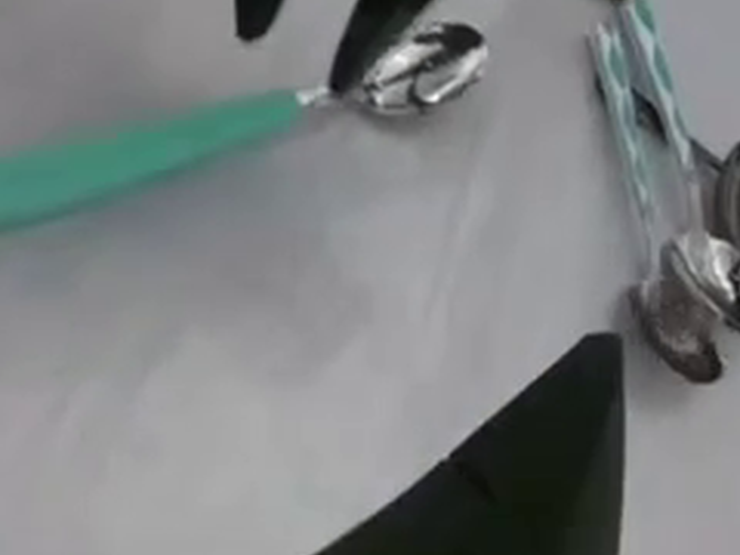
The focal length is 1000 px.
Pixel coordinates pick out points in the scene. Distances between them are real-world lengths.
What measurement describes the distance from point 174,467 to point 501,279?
131 millimetres

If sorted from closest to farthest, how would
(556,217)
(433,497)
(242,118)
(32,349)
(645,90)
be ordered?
1. (433,497)
2. (32,349)
3. (242,118)
4. (556,217)
5. (645,90)

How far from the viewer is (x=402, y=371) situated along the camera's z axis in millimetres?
343

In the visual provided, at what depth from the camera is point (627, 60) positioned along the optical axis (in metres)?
0.447

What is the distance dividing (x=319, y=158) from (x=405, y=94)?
0.147ft

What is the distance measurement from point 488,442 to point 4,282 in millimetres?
263

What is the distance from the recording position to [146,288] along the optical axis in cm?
32.9

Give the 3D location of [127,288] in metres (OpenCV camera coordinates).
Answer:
(-0.070, 0.002, 0.327)

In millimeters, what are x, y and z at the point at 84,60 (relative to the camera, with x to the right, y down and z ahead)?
(-92, -73, 357)

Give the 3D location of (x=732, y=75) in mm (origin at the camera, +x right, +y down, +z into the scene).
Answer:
(179, -101, 470)

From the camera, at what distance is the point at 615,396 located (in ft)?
0.283

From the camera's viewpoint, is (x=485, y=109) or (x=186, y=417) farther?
(x=485, y=109)

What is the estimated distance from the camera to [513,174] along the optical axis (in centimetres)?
39.7

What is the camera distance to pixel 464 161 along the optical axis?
1.283 ft

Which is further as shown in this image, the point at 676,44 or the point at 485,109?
the point at 676,44

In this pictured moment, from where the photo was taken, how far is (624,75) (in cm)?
43.8

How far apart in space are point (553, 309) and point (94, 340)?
0.156m

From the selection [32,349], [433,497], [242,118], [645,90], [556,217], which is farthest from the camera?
[645,90]

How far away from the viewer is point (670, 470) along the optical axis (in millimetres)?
358

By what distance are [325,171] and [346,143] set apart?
0.015m

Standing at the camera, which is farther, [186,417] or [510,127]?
[510,127]

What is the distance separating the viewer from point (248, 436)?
318 millimetres

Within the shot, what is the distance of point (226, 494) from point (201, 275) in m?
0.070
